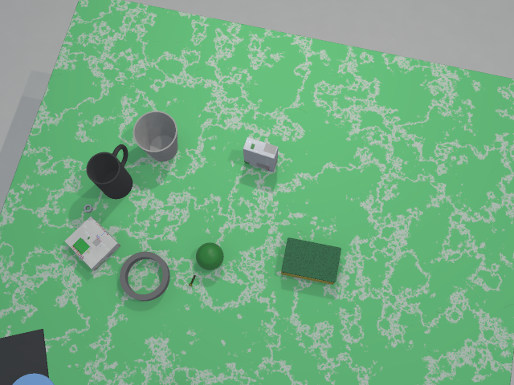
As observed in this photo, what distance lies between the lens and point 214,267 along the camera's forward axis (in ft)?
3.800

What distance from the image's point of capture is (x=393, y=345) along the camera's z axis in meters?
1.149

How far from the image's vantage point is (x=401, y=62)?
1319 millimetres

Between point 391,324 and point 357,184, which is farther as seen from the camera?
point 357,184

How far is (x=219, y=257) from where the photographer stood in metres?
1.156

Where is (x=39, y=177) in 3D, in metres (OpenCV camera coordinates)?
(-0.472, -0.032, 1.256)

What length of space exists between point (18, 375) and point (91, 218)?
34.2 cm

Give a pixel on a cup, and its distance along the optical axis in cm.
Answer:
[157, 135], 126.7 cm

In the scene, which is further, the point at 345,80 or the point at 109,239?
the point at 345,80

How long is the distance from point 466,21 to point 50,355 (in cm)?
187.5

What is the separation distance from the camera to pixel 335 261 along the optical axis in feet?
3.799

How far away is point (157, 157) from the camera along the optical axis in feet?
4.000

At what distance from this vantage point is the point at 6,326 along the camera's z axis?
46.08 inches

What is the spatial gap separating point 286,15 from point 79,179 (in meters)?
1.267

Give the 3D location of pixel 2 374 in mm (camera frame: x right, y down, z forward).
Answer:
(-434, 310, 985)

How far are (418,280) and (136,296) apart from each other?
571 mm

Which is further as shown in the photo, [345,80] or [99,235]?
[345,80]

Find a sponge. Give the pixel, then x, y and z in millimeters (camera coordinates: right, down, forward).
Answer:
(311, 261), at (109, 138, 1159)

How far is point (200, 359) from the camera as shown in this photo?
45.16 inches
